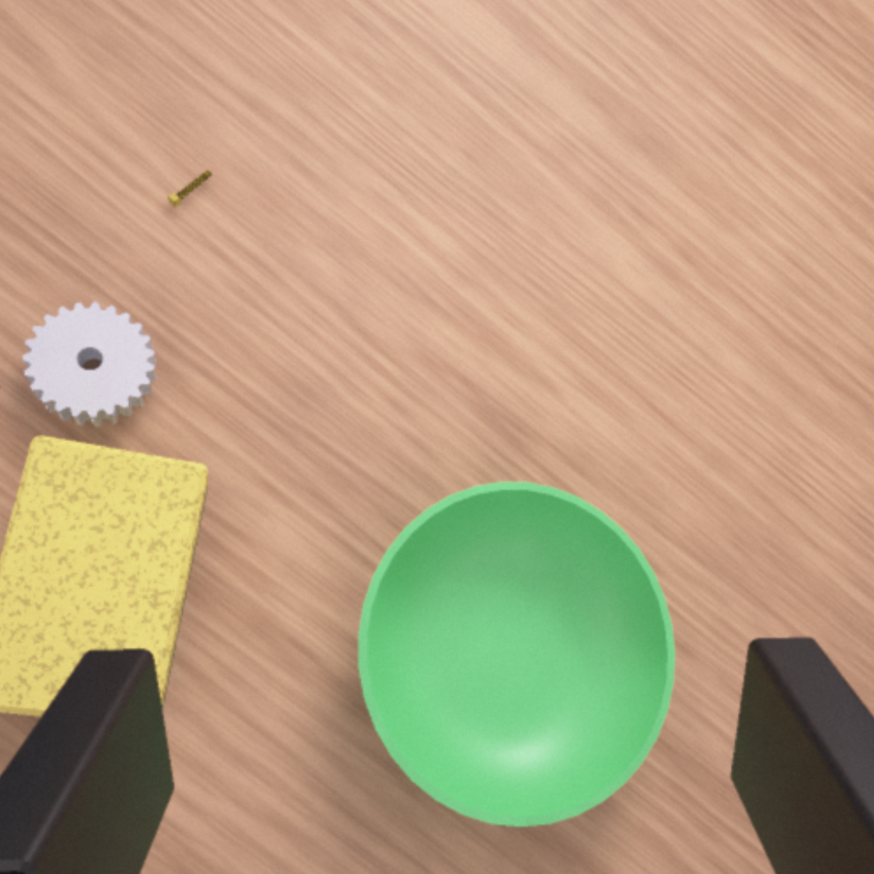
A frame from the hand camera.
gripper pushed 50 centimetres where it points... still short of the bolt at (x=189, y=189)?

Nope

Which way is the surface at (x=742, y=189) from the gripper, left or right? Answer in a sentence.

The side of the gripper that the surface at (x=742, y=189) is on is the right.

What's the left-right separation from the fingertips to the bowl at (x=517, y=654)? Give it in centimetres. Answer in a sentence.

The arm's lateral step to align the jaws with the bowl at (x=517, y=654) is 2.8 centimetres to the right.

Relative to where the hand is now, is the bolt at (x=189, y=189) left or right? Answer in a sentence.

Horizontally, the bolt at (x=189, y=189) is offset from the gripper to the left.

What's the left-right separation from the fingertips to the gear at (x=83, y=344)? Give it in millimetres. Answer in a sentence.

Measured left/right from the fingertips, the gear at (x=83, y=344) sits 127 millimetres to the left.

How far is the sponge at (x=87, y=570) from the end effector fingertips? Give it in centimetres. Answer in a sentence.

The sponge at (x=87, y=570) is located 20.8 centimetres from the end effector's fingertips.

